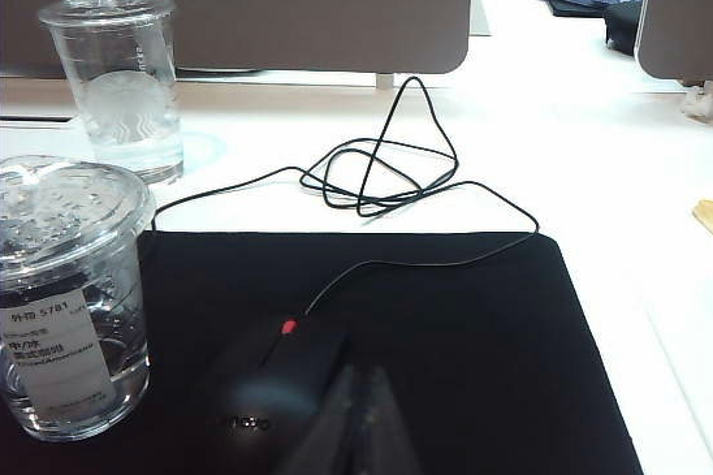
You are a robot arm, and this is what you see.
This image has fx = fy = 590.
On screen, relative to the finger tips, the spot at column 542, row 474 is lower.
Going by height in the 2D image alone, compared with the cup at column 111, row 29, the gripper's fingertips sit lower.
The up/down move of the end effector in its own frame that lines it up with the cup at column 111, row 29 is 5.8 centimetres down.
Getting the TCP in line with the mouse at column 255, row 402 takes 6.5 centimetres left and 14.3 centimetres down.
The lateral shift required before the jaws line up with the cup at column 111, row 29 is 21.9 centimetres left.
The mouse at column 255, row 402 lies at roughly 25.9 centimetres from the camera.
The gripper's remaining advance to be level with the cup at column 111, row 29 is 34.4 centimetres.
